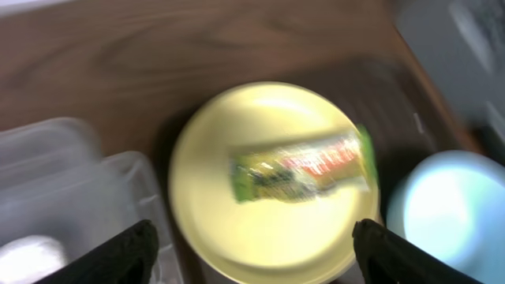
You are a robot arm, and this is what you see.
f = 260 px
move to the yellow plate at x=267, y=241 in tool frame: 1.2 centimetres to the right / 10.6 centimetres down / 9.5 centimetres forward.
